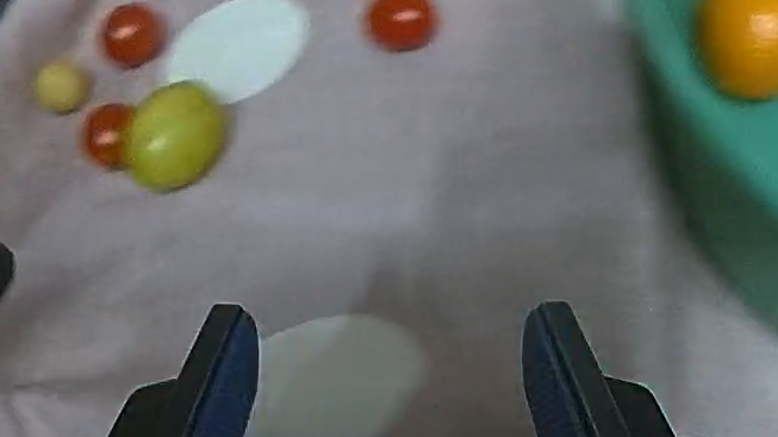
**Ignore everything else; how wide is the yellow-green fruit seen at (178, 129)?
a. 11 millimetres
b. 44 millimetres
c. 22 millimetres**
b.

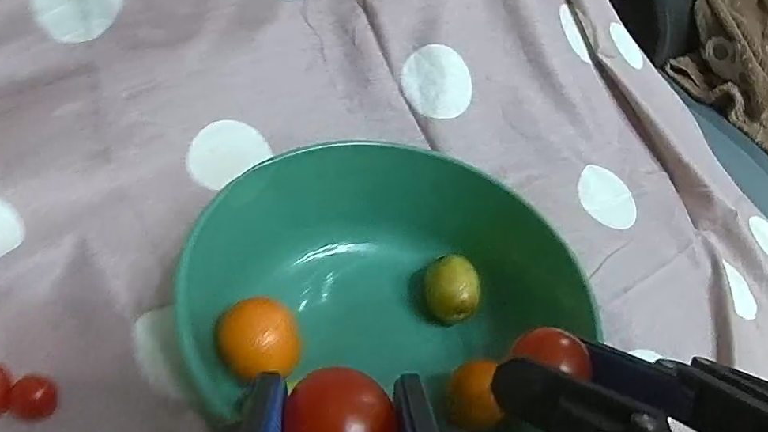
**Ignore everything else; how wide is the small yellow fruit seen at (452, 282)?
a. 35 millimetres
b. 22 millimetres
c. 56 millimetres
d. 91 millimetres**
a.

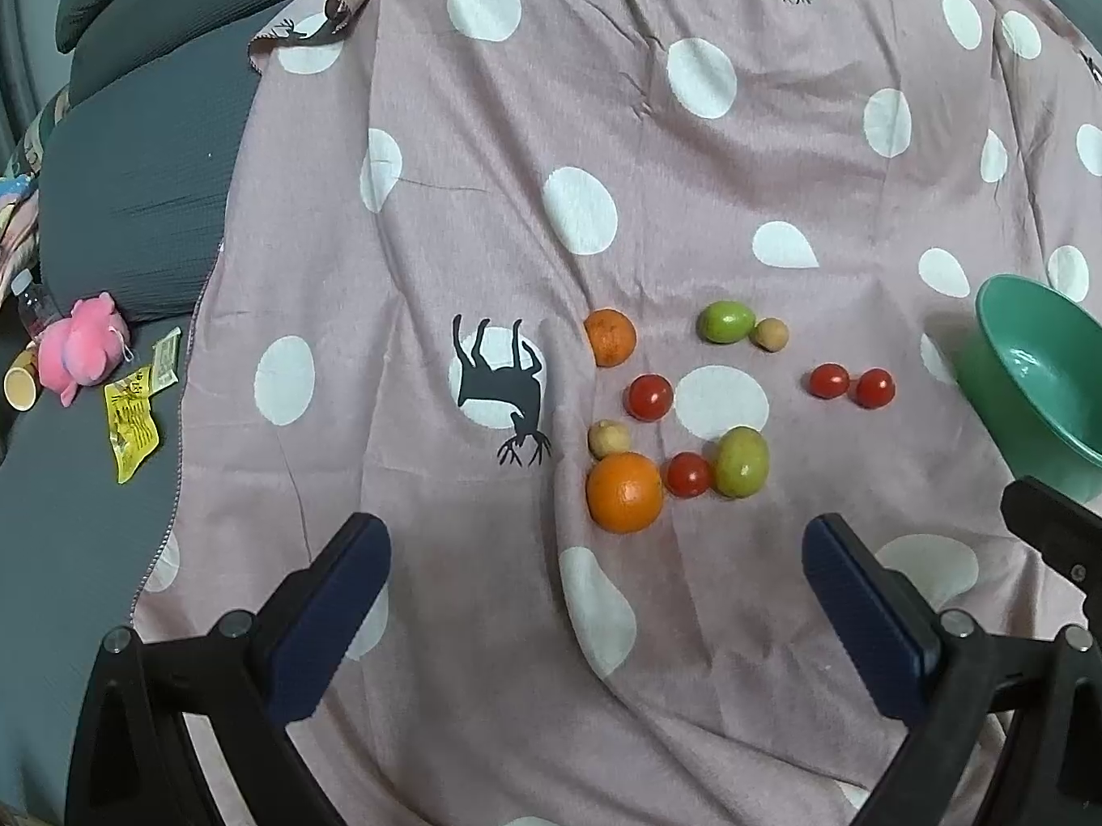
**Ignore everything else; how wide is the small round fruit seen at (625, 492)?
a. 121 millimetres
b. 71 millimetres
c. 42 millimetres
d. 206 millimetres**
c.

